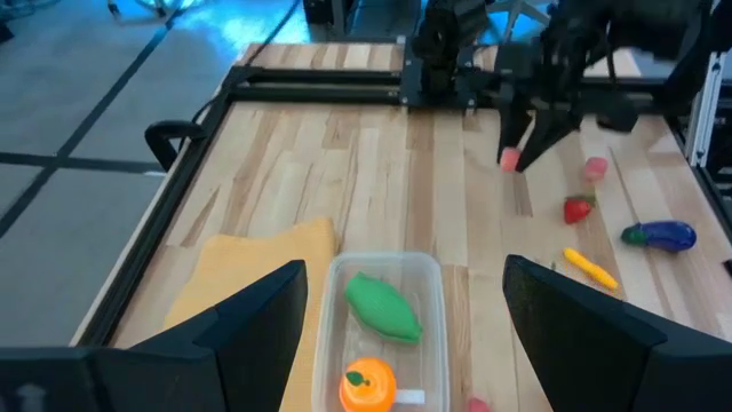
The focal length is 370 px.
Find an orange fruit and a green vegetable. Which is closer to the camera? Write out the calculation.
Orange fruit: pixel (367, 389), depth ≈ 33.1 cm
Green vegetable: pixel (382, 309), depth ≈ 38.1 cm
Depths: 33.1 < 38.1
Closer to the camera: orange fruit
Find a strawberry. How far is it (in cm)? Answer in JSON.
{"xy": [580, 204], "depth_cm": 46.3}
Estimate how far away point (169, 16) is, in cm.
275.9
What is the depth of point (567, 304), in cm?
7.6
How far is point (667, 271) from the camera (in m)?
0.43
